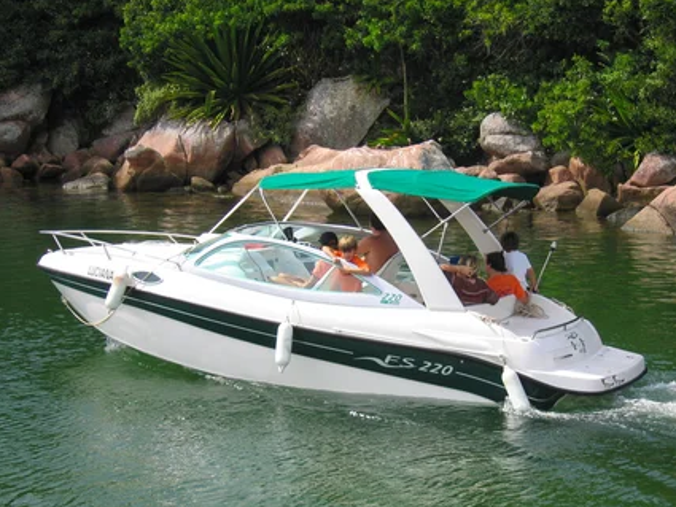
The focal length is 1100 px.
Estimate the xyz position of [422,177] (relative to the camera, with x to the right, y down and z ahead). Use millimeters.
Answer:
(786, -711, 10241)

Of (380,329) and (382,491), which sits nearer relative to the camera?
(382,491)

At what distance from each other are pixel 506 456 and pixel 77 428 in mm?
3623

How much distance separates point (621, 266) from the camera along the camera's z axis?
654 inches

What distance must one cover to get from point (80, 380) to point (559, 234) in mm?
11629

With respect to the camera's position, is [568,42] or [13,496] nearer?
[13,496]

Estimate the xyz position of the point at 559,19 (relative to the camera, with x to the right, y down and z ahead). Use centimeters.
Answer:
(505, -534, 2510)

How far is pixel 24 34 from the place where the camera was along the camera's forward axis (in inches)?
1303

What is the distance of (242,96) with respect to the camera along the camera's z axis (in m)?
29.6

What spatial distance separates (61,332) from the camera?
12.6 metres

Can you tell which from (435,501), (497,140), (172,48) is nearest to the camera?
(435,501)

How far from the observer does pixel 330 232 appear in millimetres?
10586

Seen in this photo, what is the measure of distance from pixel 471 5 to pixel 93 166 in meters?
11.6

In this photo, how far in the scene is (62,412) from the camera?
978cm

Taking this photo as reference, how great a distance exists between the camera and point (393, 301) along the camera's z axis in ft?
32.0

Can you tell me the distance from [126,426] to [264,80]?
70.3ft

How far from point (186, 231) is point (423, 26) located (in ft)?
32.2

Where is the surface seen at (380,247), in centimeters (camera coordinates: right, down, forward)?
(41, -6, 1059)

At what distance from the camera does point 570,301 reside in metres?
14.1

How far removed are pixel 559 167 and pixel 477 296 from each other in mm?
15508

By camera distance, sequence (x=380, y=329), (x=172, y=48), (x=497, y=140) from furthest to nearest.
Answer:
(x=172, y=48) → (x=497, y=140) → (x=380, y=329)

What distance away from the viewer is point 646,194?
2223 cm

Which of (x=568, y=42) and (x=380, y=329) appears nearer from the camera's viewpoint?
(x=380, y=329)
